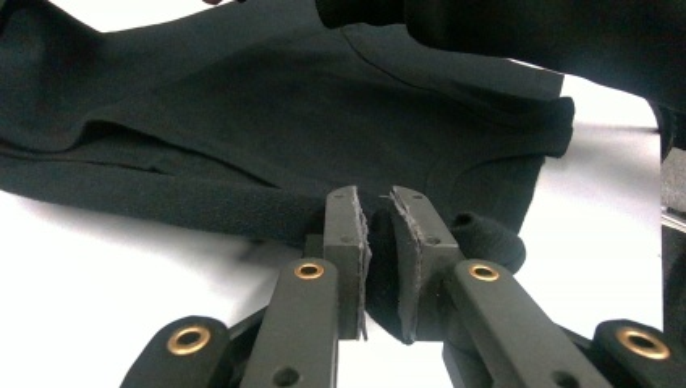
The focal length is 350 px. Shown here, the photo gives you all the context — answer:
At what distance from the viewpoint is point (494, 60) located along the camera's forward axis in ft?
1.10

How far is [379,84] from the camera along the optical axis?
283 mm

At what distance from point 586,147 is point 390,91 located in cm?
15.3

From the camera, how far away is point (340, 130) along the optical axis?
9.42 inches

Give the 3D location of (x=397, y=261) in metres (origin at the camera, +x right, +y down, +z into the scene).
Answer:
(0.016, 0.019, 0.097)

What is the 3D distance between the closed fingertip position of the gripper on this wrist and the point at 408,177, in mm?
108

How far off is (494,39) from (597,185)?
0.13 m

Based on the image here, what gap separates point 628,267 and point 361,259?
7.30 inches

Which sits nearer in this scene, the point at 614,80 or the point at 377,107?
the point at 614,80

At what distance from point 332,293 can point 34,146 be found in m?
0.22

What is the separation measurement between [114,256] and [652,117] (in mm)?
413

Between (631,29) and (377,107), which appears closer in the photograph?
(631,29)

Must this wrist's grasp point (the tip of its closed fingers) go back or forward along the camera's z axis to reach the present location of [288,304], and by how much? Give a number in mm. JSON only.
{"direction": "back", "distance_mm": 50}

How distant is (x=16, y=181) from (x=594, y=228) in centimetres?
31.5

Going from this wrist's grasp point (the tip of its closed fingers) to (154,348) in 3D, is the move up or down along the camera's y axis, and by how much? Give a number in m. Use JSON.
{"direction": "down", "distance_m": 0.017}

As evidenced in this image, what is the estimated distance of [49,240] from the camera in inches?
6.43

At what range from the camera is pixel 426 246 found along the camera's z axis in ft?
0.26

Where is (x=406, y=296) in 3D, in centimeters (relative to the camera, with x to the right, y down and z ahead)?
(1.6, 2.5, 8.6)

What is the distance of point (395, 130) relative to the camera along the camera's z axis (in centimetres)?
24.5

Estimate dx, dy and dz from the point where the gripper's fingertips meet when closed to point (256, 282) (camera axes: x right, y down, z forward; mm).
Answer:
(-49, 34, 48)

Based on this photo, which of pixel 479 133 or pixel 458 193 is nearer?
pixel 458 193

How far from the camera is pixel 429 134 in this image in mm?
246

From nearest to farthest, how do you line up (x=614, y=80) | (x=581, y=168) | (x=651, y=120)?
(x=614, y=80) → (x=581, y=168) → (x=651, y=120)

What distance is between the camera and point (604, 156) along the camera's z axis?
255mm

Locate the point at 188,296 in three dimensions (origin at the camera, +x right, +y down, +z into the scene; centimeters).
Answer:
(-6.7, 4.5, 15.2)

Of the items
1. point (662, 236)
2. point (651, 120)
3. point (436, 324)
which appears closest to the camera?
point (436, 324)

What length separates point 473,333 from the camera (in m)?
0.06
